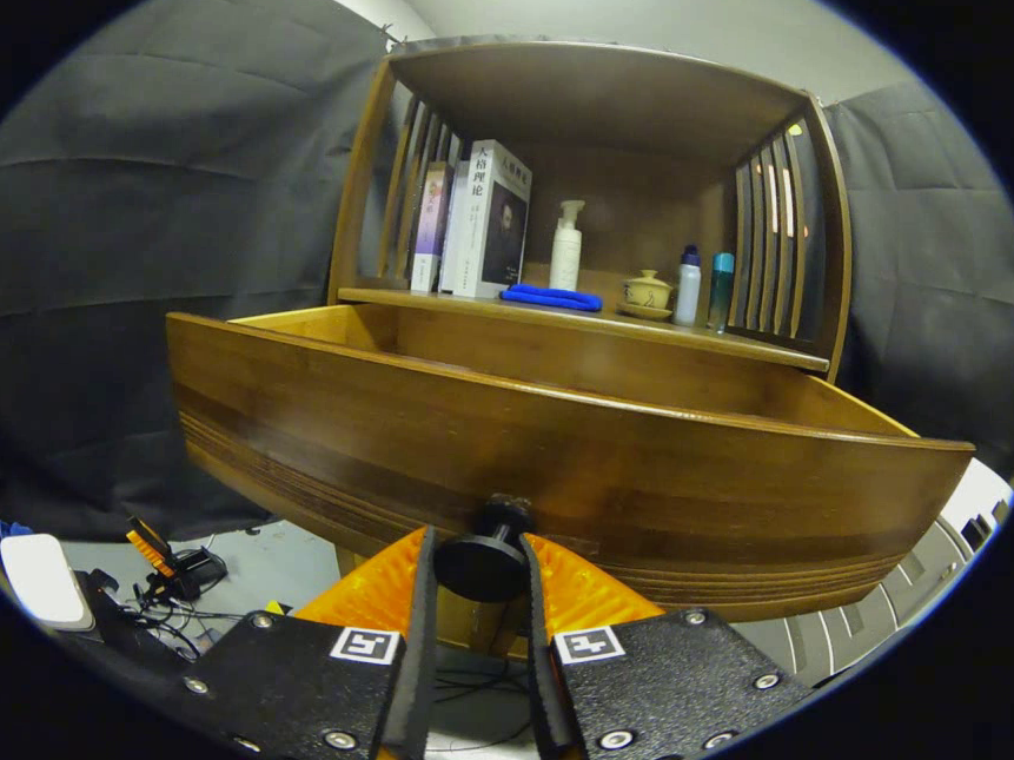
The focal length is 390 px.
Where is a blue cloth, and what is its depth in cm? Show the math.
Position in the image: (529, 291)
Opposite edges: (506, 291), (601, 304)
Apparent span = √((601 - 506)² + (304 - 291)²) = 96 px
Actual span ≈ 13.9 cm
Distance = focal length × actual span / apparent span = 390 × 13.9 / 96 = 56.5 cm
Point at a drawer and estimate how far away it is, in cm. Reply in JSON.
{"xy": [707, 470], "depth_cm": 12.4}
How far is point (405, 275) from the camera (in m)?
0.570
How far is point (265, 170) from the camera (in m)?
0.787
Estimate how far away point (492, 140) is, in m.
0.460
